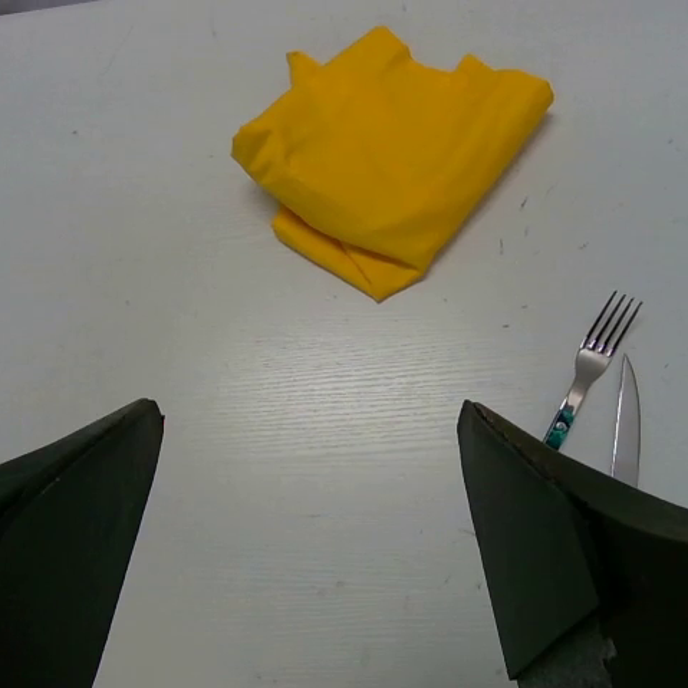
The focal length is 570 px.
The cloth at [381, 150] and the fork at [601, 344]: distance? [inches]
9.2 in

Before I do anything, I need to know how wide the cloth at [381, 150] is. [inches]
7.6 in

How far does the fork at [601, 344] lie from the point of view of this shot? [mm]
429 mm

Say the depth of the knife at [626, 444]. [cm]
40.9 cm

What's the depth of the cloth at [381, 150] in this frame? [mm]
462 mm

